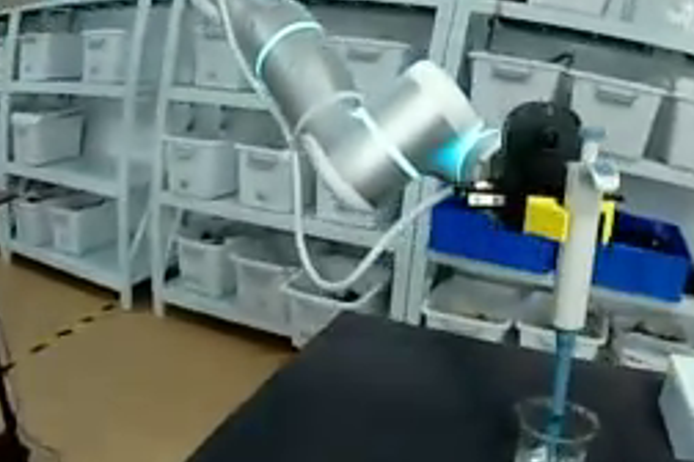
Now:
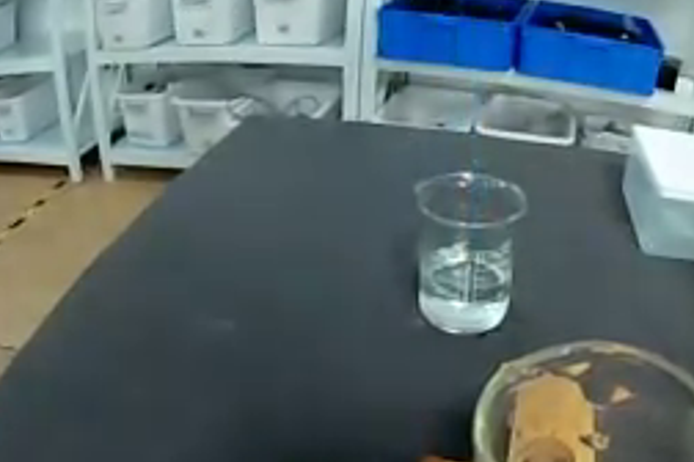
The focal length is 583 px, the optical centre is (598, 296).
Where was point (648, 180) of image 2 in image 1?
[682, 401]
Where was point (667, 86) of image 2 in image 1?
out of view
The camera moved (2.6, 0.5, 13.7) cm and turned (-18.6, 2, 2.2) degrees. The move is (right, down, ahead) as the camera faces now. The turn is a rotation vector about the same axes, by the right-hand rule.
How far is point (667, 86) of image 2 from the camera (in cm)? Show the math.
In image 1: out of view, so can't triangulate
Depth ≈ 176.0 cm
